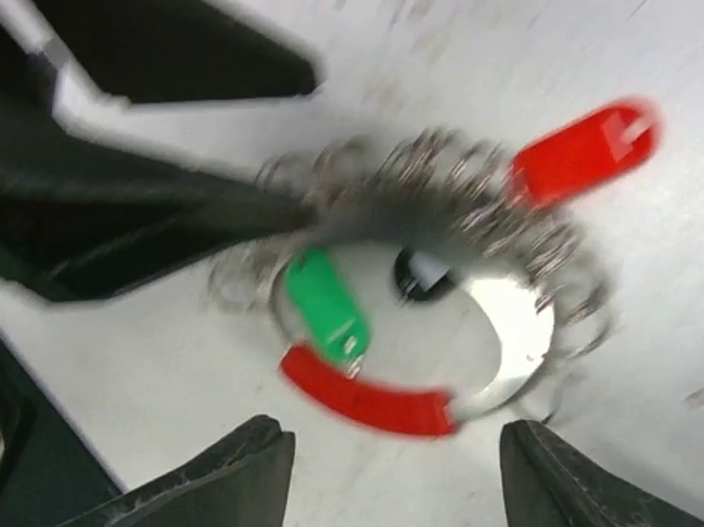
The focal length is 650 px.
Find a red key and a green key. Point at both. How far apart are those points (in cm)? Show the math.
Red key: at (597, 148), depth ≈ 20.4 cm
Green key: at (316, 289), depth ≈ 25.9 cm
Offset in the image plane ≈ 10.4 cm
Depth offset = 25.9 - 20.4 = 5.5 cm
Distance = √(offset in the image plane² + depth offset²) = √(10.4² + 5.5²) = 11.8 cm
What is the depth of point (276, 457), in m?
0.14
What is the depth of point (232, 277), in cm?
28.7
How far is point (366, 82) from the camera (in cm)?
25.3
